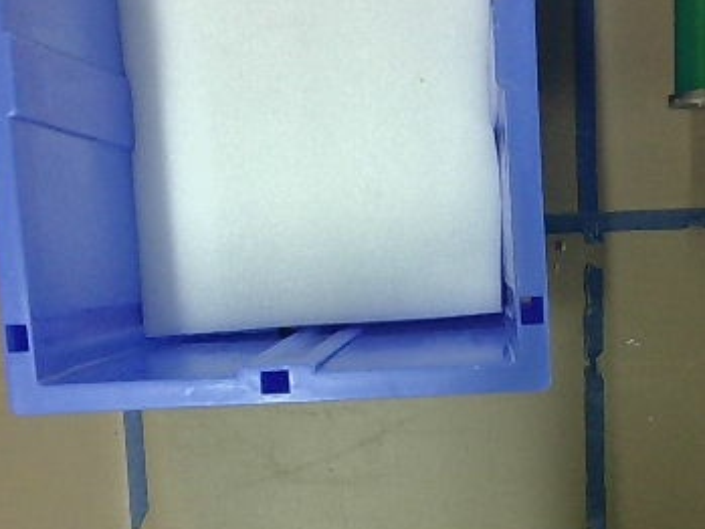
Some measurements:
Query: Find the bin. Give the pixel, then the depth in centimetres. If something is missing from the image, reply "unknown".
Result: 53,208, 38 cm
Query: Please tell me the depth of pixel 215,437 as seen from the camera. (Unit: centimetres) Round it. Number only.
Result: 49
